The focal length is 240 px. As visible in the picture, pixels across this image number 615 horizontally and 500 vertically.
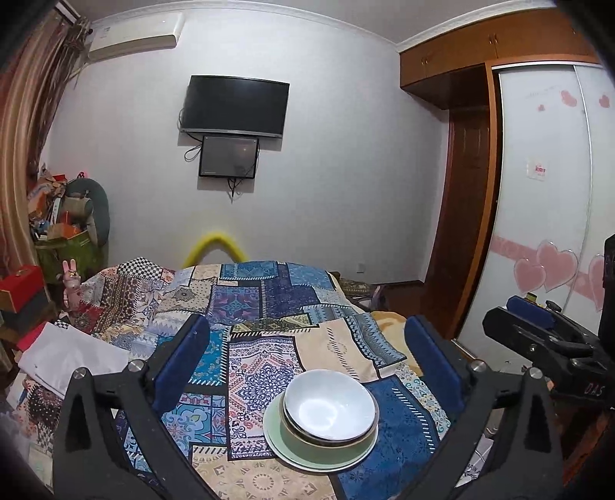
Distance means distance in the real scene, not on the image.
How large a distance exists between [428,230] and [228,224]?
6.491 feet

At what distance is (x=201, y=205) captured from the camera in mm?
1533

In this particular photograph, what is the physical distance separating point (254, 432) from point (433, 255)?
2.427 metres

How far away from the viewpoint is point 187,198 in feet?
4.863

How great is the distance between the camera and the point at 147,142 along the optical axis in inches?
49.55

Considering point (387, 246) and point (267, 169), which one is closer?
point (267, 169)

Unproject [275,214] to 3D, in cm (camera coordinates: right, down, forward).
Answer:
(-24.6, -25.8, 173.0)

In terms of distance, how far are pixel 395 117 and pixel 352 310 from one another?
1840 millimetres

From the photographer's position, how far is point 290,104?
59.78 inches

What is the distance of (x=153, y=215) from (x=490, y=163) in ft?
7.364

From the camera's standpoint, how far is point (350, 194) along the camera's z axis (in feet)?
6.188

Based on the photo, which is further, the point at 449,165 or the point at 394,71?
the point at 449,165

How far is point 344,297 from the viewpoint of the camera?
3.131ft

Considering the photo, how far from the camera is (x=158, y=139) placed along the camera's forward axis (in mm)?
1282

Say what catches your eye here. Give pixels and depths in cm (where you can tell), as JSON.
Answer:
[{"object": "white bowl", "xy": [329, 404], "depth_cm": 34.1}, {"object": "wardrobe", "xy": [545, 215]}, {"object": "green bowl", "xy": [326, 452]}, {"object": "pale green plate", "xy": [277, 442], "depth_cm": 27.1}, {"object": "patchwork bedspread", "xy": [265, 307], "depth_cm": 83.4}, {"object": "red box", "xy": [19, 285]}]

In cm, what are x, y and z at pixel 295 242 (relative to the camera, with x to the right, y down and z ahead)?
(-9.8, -5.0, 185.2)

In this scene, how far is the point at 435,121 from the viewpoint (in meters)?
1.960
